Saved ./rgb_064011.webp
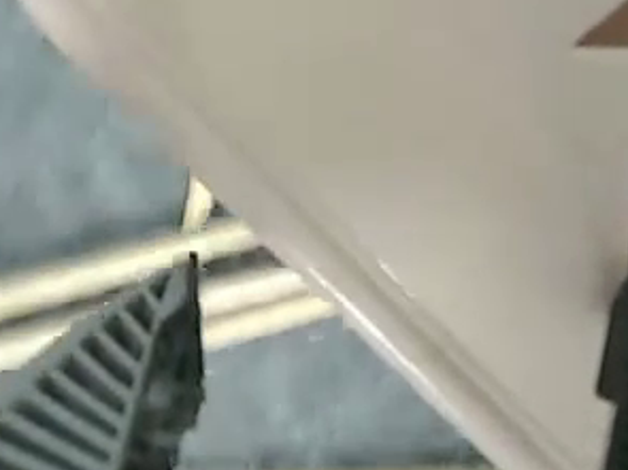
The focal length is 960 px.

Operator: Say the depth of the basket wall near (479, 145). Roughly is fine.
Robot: approx. 125 millimeters
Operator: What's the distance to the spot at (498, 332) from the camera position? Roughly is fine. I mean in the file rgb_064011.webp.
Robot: approx. 136 millimeters
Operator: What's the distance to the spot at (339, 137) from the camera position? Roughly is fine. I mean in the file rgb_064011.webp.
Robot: approx. 124 millimeters
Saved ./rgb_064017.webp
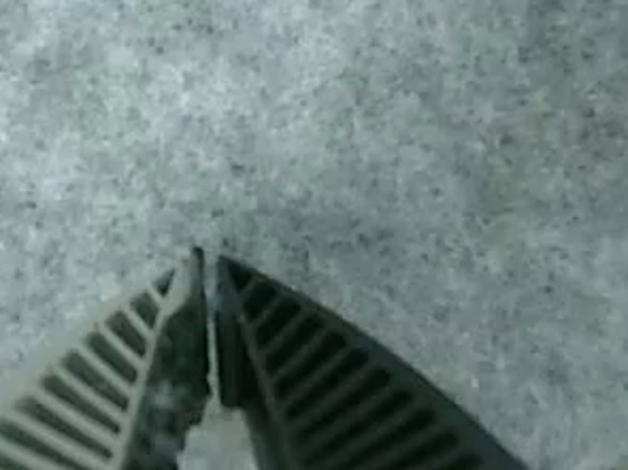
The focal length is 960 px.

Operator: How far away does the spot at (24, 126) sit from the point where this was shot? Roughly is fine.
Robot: approx. 126 millimeters
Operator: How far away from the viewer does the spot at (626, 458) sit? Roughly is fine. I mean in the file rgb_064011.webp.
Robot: approx. 94 millimeters
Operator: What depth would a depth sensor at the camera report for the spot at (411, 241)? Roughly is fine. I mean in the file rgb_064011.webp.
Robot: approx. 130 millimeters
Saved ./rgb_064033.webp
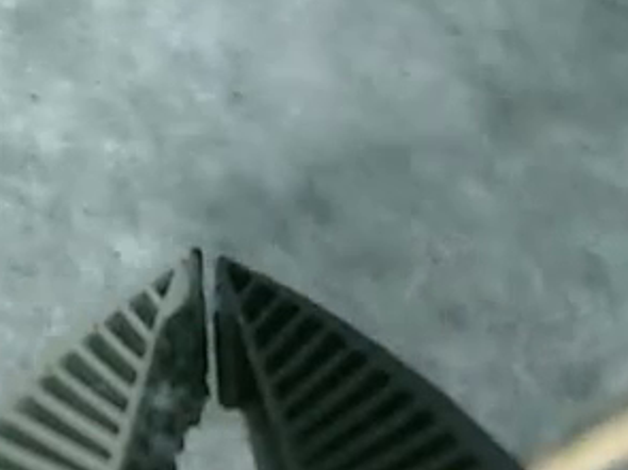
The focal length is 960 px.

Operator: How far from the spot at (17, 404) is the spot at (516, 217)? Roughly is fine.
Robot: approx. 74 millimeters
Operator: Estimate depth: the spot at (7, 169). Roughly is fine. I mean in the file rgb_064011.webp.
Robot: approx. 194 millimeters
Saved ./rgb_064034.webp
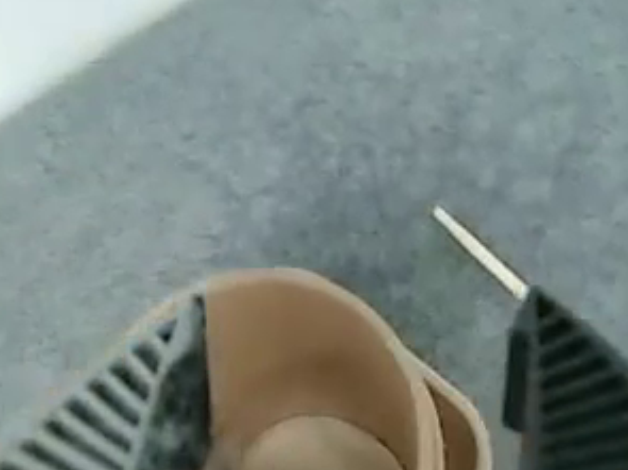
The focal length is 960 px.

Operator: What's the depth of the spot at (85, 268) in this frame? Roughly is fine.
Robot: approx. 429 millimeters
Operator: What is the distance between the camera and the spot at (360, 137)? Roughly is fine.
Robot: approx. 436 millimeters
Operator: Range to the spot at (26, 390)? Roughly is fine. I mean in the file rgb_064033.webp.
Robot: approx. 100 millimeters
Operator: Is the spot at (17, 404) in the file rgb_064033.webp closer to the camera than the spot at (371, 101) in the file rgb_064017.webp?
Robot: yes
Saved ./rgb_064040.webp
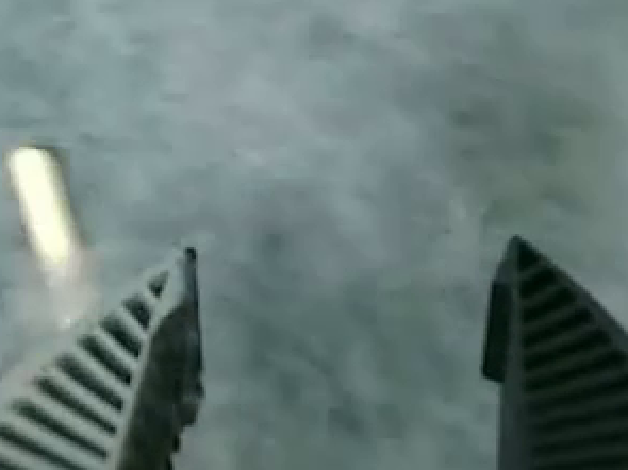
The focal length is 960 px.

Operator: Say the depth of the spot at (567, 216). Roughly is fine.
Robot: approx. 177 millimeters
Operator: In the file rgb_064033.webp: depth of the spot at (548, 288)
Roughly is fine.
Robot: approx. 142 millimeters
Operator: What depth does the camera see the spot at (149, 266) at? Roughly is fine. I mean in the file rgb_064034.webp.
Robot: approx. 424 millimeters
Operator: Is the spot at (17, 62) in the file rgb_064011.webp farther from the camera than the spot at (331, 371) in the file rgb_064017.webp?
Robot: yes
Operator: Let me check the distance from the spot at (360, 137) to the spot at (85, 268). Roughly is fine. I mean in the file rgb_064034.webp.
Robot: approx. 137 millimeters
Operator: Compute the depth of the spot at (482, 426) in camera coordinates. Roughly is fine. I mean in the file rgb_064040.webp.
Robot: approx. 175 millimeters
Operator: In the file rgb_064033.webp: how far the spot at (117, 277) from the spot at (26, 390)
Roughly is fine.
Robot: approx. 34 millimeters
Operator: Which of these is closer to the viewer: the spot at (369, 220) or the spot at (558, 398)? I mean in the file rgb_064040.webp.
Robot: the spot at (558, 398)
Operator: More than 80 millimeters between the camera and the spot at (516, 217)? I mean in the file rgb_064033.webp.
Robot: yes
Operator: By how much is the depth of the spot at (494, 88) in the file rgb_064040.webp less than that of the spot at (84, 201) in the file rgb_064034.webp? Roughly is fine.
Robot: 273 millimeters
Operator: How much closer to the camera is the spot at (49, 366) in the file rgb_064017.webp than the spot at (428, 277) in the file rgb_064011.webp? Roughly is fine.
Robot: 31 millimeters
